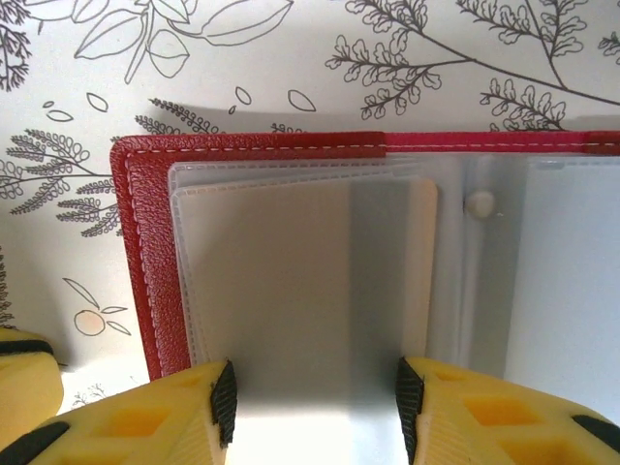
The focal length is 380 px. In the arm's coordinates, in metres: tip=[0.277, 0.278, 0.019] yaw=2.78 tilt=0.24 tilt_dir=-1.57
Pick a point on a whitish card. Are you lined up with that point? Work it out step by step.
Whitish card: pixel (290, 282)
Spot straight below the gripper: (317, 376)
Gap right in the image ~ -0.005 m
Gap up in the image ~ 0.026 m
Image right, in the arm's axes = (cos(yaw), sin(yaw)) = (cos(2.78), sin(2.78)) = (-0.935, 0.354)
Image up, in the arm's axes = (-sin(yaw), cos(yaw)) = (-0.354, -0.935)
Move = gap right * image right + gap up * image up = -0.005 * (-0.935, 0.354) + 0.026 * (-0.354, -0.935) = (-0.005, -0.026) m
Goal = tip + move = (0.277, 0.278) + (-0.005, -0.026) = (0.272, 0.252) m
Distance to move = sqrt((-0.005)**2 + (-0.026)**2) = 0.026 m
Lined up (within 0.02 m)? 0.026 >= 0.02, so no
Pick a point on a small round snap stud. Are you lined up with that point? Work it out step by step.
Small round snap stud: pixel (480, 204)
Spot straight below the gripper: (317, 376)
Gap right in the image ~ 0.036 m
Gap up in the image ~ 0.043 m
Image right, in the arm's axes = (cos(yaw), sin(yaw)) = (cos(2.78), sin(2.78)) = (-0.935, 0.354)
Image up, in the arm's axes = (-sin(yaw), cos(yaw)) = (-0.354, -0.935)
Move = gap right * image right + gap up * image up = 0.036 * (-0.935, 0.354) + 0.043 * (-0.354, -0.935) = (-0.049, -0.027) m
Goal = tip + move = (0.277, 0.278) + (-0.049, -0.027) = (0.228, 0.251) m
Distance to move = sqrt((-0.049)**2 + (-0.027)**2) = 0.056 m
Lined up (within 0.02 m)? 0.056 >= 0.02, so no
